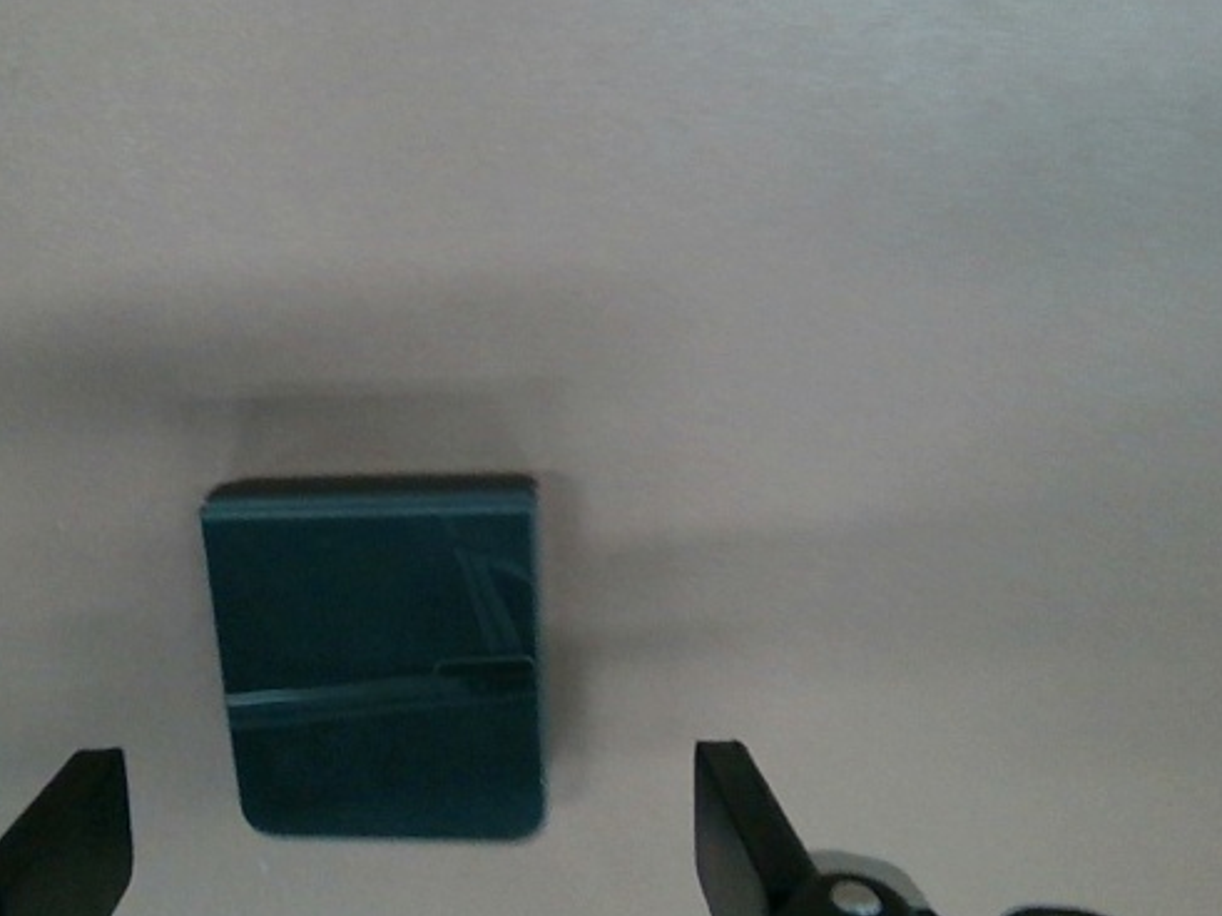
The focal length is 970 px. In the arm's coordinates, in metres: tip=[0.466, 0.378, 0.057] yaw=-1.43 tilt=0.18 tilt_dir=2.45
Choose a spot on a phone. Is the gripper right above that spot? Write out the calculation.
Phone: pixel (382, 653)
Going straight down, the gripper lands at: (448, 649)
Offset right in the image: about -0.014 m
Offset up in the image: about -0.002 m
Image right, in the arm's axes = (cos(yaw), sin(yaw)) = (cos(-1.43), sin(-1.43)) = (0.140, -0.990)
Image up, in the arm's axes = (-sin(yaw), cos(yaw)) = (0.990, 0.140)
Move = offset right * image right + offset up * image up = -0.014 * (0.140, -0.990) + (-0.002) * (0.990, 0.140) = (-0.004, 0.014) m
Goal = tip + move = (0.466, 0.378) + (-0.004, 0.014) = (0.462, 0.392) m
Distance to move = sqrt((-0.004)^2 + 0.014^2) = 0.015 m
Lined up (within 0.02 m)? 0.015 < 0.02, so yes
